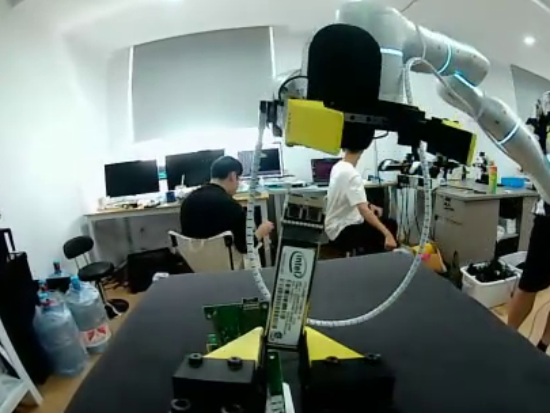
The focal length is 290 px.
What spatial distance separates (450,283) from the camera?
0.518m

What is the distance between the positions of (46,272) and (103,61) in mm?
2453

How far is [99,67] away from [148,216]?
74.64 inches

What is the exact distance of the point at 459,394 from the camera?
0.235 metres

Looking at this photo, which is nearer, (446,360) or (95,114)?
(446,360)

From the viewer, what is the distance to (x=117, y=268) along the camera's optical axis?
2727 mm

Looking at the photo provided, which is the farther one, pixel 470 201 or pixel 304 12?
pixel 304 12

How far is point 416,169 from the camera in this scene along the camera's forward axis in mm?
2062

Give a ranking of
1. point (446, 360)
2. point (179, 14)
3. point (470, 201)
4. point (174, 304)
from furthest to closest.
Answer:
point (179, 14) → point (470, 201) → point (174, 304) → point (446, 360)

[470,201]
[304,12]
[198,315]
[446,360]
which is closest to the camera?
[446,360]

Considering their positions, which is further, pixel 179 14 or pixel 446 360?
pixel 179 14

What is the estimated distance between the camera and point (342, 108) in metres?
0.222

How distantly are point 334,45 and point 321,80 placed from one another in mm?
34

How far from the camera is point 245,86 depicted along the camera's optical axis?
9.379 feet

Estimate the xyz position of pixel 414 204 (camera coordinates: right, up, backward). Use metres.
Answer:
(1.224, 0.030, -2.300)

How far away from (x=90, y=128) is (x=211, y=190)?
1.914 meters

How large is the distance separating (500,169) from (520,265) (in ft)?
4.435

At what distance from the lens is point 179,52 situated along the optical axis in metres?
2.770

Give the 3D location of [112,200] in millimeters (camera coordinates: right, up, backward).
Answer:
(-1685, 83, -2620)

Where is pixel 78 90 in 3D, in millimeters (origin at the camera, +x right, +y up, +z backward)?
(-1990, 1203, -2217)

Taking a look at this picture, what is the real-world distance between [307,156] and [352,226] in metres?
1.163

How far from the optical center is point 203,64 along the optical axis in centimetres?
280.4

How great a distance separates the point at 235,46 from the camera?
2.783 m
